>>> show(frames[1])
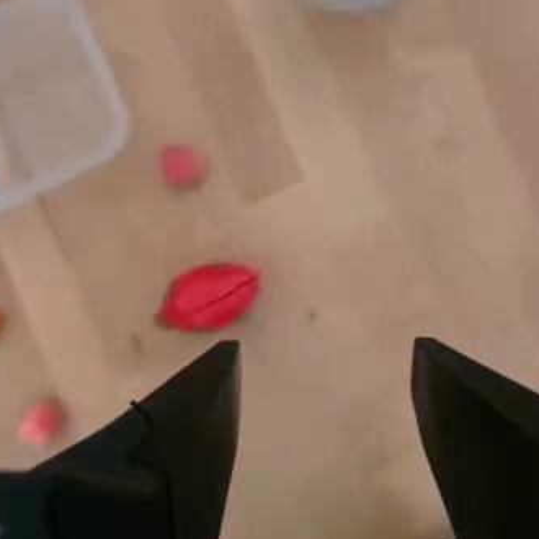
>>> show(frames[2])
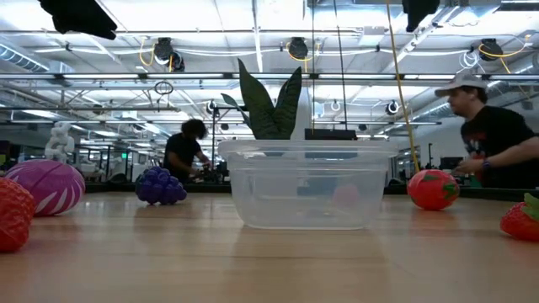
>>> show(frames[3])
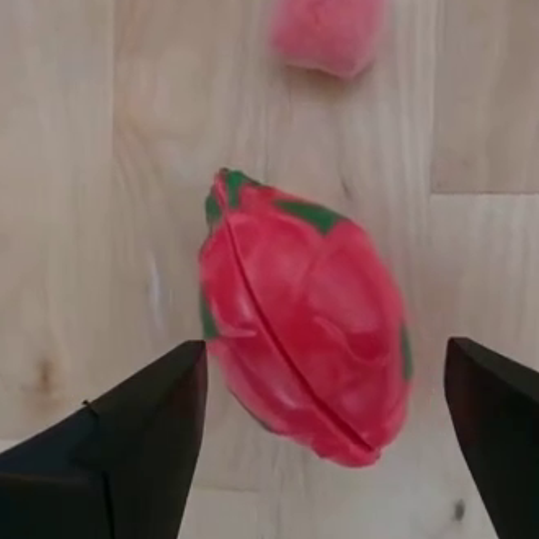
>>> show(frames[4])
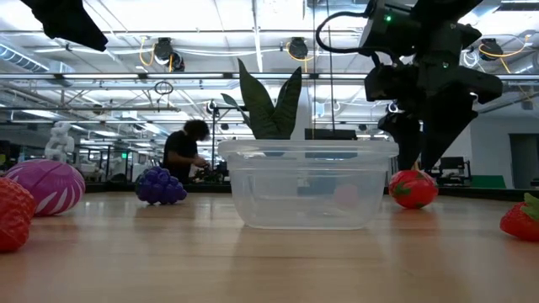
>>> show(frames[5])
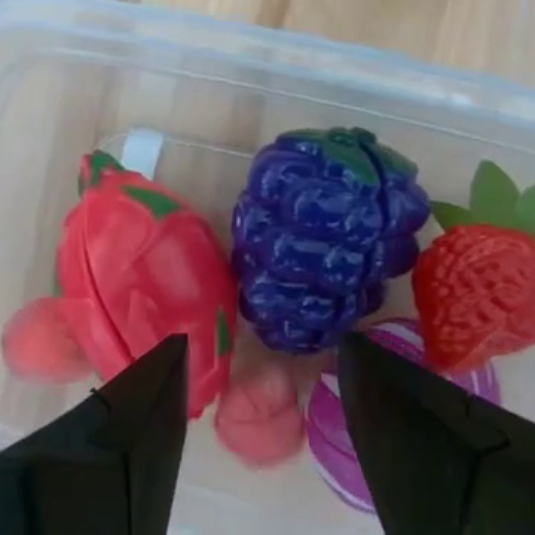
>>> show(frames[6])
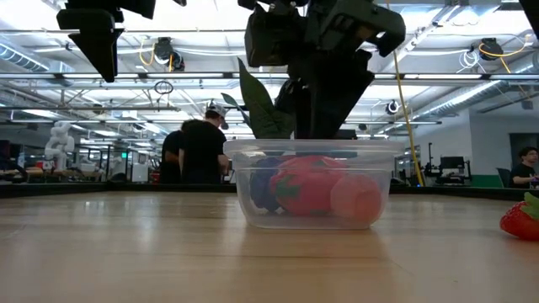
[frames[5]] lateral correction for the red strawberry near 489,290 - 1.8 inches to the right.
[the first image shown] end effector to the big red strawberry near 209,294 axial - 8.7 inches.
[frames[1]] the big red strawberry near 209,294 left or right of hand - Left.
